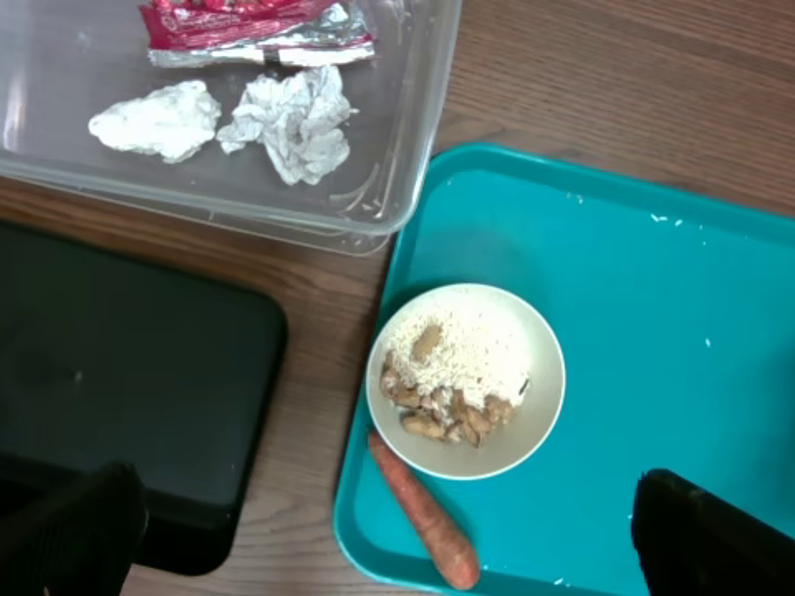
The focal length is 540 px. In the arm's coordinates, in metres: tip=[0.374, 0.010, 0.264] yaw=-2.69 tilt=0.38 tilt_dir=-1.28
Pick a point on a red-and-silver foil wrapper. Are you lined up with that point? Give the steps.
Red-and-silver foil wrapper: pixel (328, 40)
Where the gripper would land: (363, 318)
Offset right in the picture ≈ -0.022 m
Offset up in the picture ≈ 0.165 m
Picture right, in the arm's axes = (cos(yaw), sin(yaw)) = (cos(-2.69), sin(-2.69)) = (-0.900, -0.436)
Picture up, in the arm's axes = (-sin(yaw), cos(yaw)) = (0.436, -0.900)
Move = offset right × picture right + offset up × picture up = -0.022 × (-0.900, -0.436) + 0.165 × (0.436, -0.900) = (0.092, -0.139) m
Target = tip + move = (0.374, 0.010) + (0.092, -0.139) = (0.466, -0.129) m
Length of the move = √(0.092² + (-0.139)²) = 0.167 m
Lined up (within 0.02 m)? 0.167 ≥ 0.02, so no
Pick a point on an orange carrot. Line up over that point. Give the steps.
Orange carrot: pixel (452, 555)
Where the gripper would land: (363, 318)
Offset right in the picture ≈ 0.060 m
Offset up in the picture ≈ -0.152 m
Picture right, in the arm's axes = (cos(yaw), sin(yaw)) = (cos(-2.69), sin(-2.69)) = (-0.900, -0.436)
Picture up, in the arm's axes = (-sin(yaw), cos(yaw)) = (0.436, -0.900)
Move = offset right × picture right + offset up × picture up = 0.060 × (-0.900, -0.436) + (-0.152) × (0.436, -0.900) = (-0.120, 0.111) m
Target = tip + move = (0.374, 0.010) + (-0.120, 0.111) = (0.254, 0.121) m
Length of the move = √((-0.120)² + 0.111²) = 0.163 m
Lined up before moving (within 0.02 m)? 0.163 ≥ 0.02, so no
